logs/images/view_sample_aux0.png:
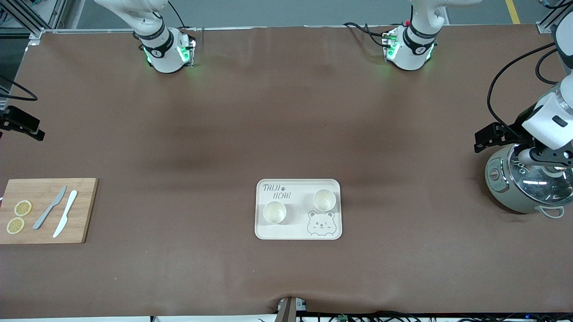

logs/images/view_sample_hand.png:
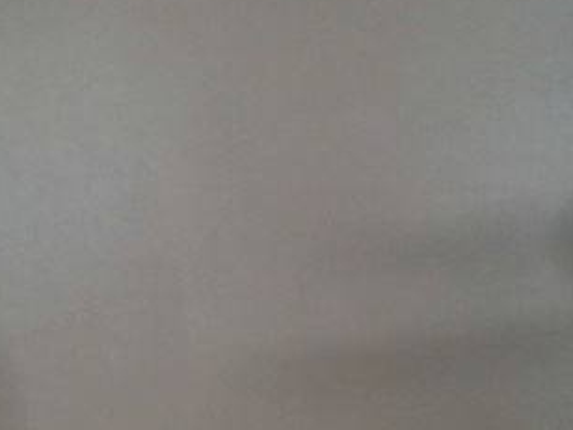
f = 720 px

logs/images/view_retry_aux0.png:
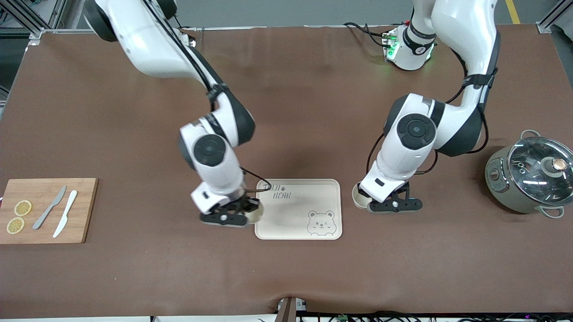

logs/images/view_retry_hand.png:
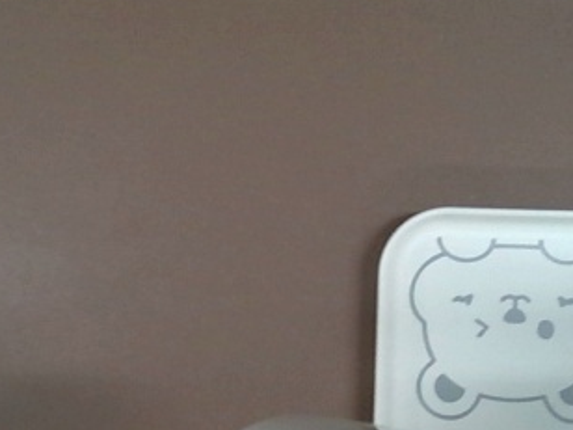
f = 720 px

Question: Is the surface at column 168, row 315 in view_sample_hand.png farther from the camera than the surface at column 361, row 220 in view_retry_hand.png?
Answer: Yes

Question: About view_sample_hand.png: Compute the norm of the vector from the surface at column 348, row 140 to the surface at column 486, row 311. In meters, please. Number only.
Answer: 0.169

